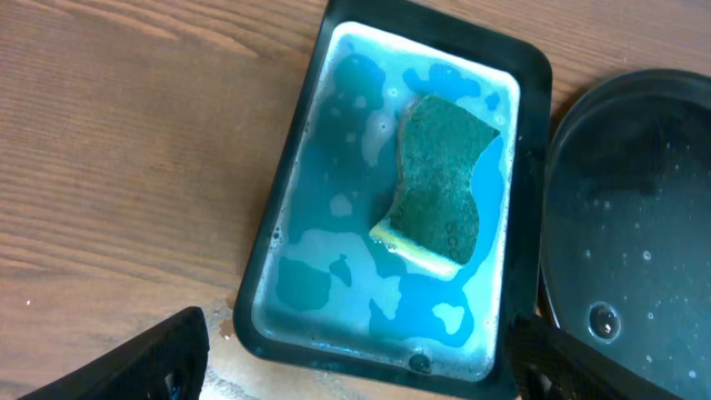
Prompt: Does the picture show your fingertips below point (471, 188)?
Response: Yes.

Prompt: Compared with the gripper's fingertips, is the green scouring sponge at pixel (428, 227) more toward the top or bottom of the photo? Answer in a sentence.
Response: The green scouring sponge at pixel (428, 227) is closer to the top edge than the gripper's fingertips.

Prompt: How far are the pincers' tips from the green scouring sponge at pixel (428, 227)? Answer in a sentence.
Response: Measured at the fingertips, my distance to the green scouring sponge is 15.6 centimetres.

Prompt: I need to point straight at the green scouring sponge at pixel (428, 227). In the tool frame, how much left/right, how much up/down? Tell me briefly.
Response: Go 4.7 centimetres right and 5.1 centimetres down.

